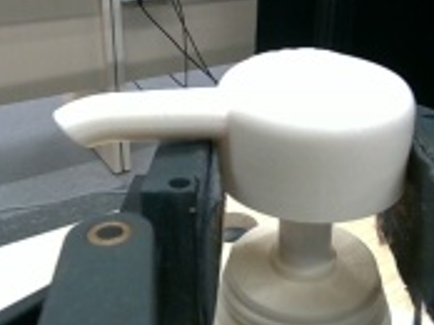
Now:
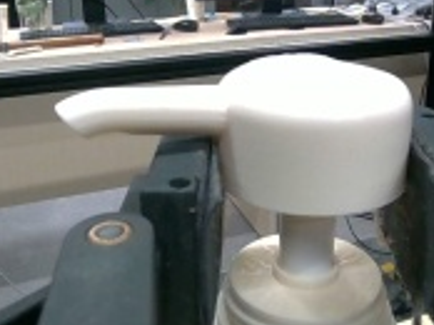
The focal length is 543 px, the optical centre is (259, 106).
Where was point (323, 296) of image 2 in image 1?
moved
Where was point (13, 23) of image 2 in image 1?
out of view
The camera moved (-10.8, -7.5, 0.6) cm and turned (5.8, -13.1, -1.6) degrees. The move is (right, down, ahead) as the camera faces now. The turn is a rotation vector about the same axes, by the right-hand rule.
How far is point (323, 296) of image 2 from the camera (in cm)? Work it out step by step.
Match in image 1: it moved, so can't triangulate
Estimated depth ≈ 8.9 cm
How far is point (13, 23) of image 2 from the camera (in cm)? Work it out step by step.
Match in image 1: out of view, so can't triangulate
Estimated depth ≈ 179.4 cm
